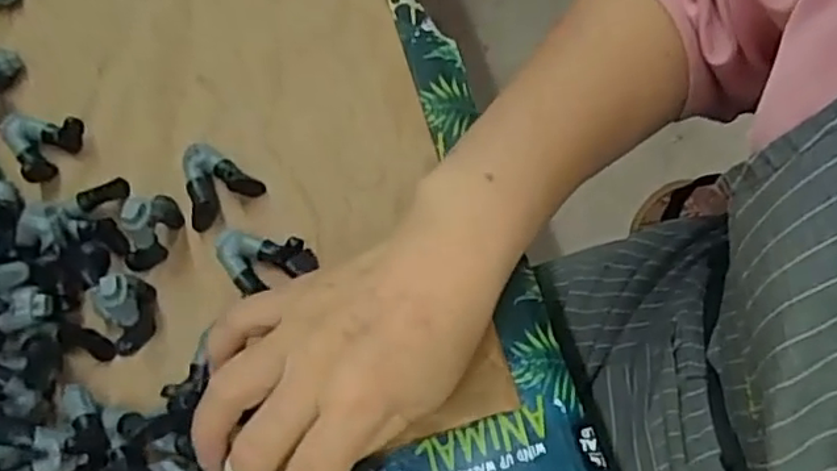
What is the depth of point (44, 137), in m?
0.371
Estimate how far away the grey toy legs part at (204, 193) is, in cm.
36.4
